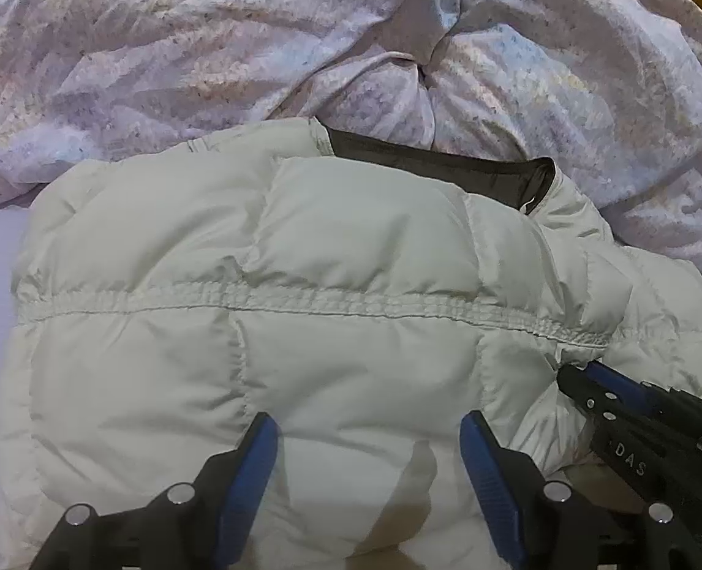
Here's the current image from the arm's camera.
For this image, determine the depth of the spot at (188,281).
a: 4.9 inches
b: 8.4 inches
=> a
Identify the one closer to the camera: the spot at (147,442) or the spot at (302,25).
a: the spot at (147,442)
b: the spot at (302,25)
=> a
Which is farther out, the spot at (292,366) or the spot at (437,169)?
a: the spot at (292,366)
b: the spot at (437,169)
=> b
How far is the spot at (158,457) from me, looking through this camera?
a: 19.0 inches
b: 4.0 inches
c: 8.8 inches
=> b
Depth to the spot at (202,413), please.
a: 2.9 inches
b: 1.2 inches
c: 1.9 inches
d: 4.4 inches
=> d
